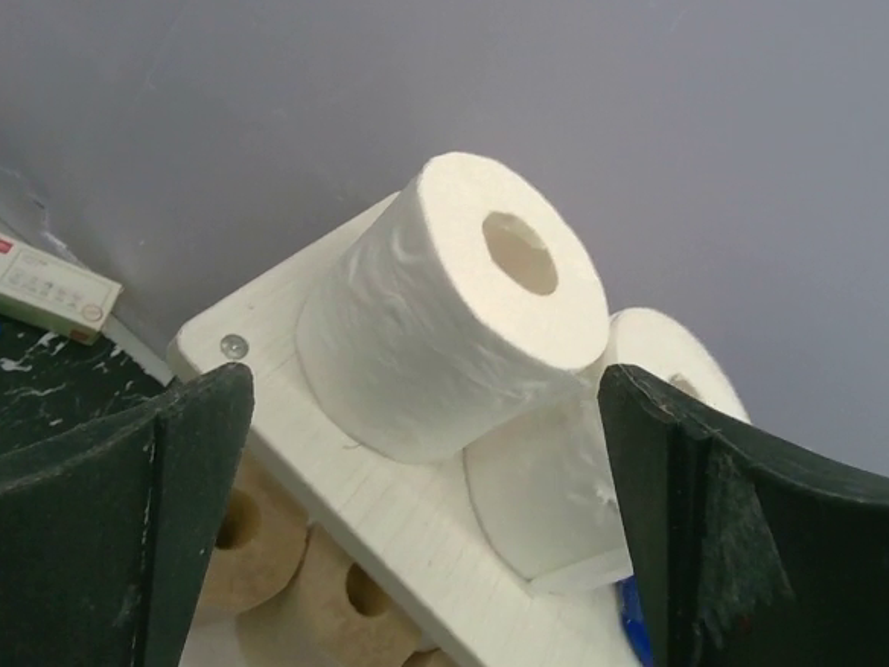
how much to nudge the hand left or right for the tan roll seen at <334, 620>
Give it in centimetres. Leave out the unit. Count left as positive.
+7.6
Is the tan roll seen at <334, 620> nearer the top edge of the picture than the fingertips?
no
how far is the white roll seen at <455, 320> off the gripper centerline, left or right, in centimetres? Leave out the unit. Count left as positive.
-0.8
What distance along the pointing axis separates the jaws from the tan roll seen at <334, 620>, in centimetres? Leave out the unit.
1.1
